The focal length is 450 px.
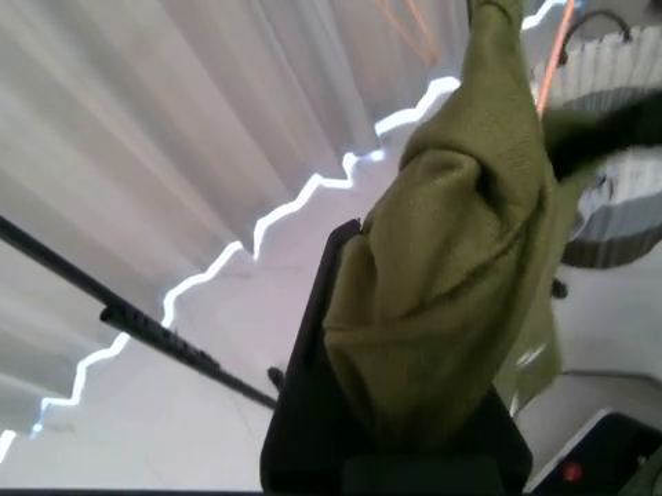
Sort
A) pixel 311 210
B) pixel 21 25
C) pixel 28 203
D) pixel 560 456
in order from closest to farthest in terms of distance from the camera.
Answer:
pixel 560 456, pixel 21 25, pixel 28 203, pixel 311 210

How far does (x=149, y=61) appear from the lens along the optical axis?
108.3cm

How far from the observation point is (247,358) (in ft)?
4.520

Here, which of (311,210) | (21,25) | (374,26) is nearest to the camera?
(21,25)

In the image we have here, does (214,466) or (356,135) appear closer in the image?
(214,466)

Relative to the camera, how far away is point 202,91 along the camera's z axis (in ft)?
3.938

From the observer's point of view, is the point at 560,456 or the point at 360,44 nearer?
the point at 560,456

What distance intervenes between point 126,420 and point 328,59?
1286mm

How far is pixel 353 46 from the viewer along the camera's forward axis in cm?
138.0

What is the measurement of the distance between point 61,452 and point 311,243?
1.049 metres

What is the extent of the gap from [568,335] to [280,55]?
3.472 ft

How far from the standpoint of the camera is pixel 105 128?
3.673ft

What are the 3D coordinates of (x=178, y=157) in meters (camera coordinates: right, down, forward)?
(-0.436, -0.259, 1.278)

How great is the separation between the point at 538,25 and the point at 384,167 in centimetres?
84.9

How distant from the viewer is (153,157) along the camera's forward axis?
48.66 inches

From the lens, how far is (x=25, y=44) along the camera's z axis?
928 millimetres

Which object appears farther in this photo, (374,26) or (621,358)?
(374,26)

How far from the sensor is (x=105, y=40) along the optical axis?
100.3cm

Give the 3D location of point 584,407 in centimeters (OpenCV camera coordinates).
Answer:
(45.5, 28.7, 79.7)

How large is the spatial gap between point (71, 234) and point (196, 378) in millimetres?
563

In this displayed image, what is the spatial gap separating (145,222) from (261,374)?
576 millimetres

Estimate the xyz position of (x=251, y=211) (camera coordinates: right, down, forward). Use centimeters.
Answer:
(-27.5, -12.7, 156.3)

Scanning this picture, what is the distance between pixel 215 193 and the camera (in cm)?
142.1
